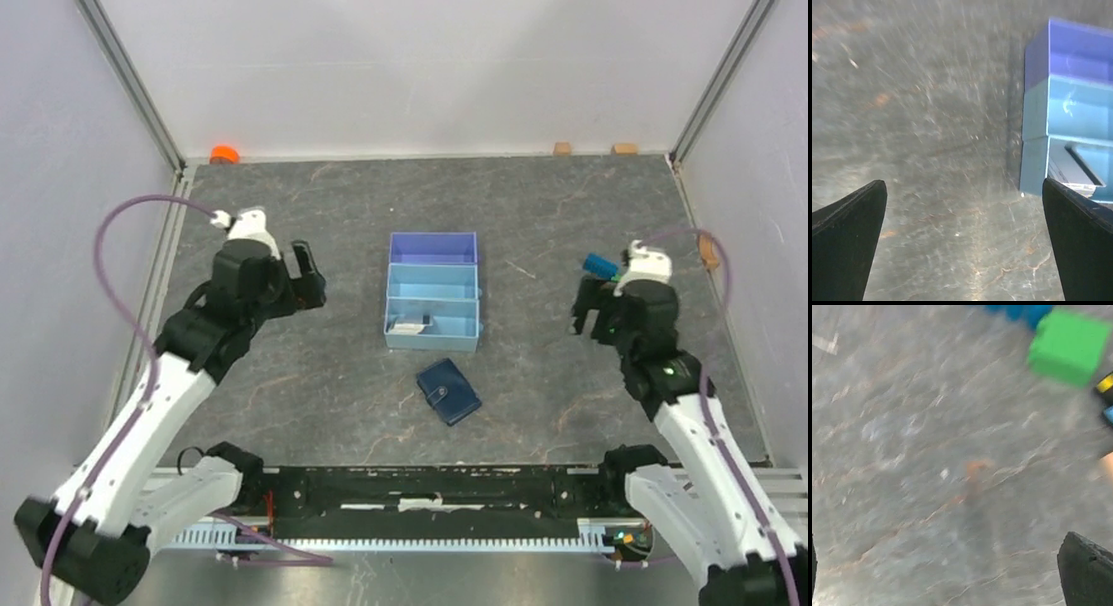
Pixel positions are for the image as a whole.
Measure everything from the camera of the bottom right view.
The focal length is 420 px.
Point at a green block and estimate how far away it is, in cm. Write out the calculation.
Location: (1069, 346)
Edge pixels: (1034, 335), (1102, 357)
Size in pixels = √((1102 − 1034)² + (357 − 335)²) = 71 px
True size ≈ 4.7 cm
Distance = focal length × true size ÷ size in pixels = 420 × 4.7 ÷ 71 = 27.8 cm
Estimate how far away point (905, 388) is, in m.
0.306
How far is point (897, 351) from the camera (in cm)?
31.1
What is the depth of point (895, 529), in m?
0.291
